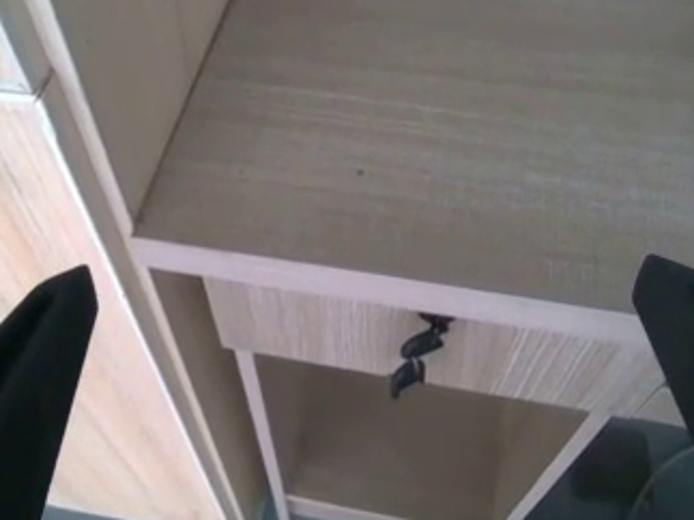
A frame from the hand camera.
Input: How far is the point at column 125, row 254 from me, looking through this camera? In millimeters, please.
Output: 362 millimeters.
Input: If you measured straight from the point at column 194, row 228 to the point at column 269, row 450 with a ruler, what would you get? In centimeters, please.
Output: 36.5 centimeters.
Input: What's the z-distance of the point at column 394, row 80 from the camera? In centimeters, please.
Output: 42.3 centimeters.
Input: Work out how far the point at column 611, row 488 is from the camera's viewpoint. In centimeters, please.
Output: 93.1 centimeters.
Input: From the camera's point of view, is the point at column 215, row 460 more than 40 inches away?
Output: No.
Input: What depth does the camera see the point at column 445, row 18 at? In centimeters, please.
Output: 45.8 centimeters.
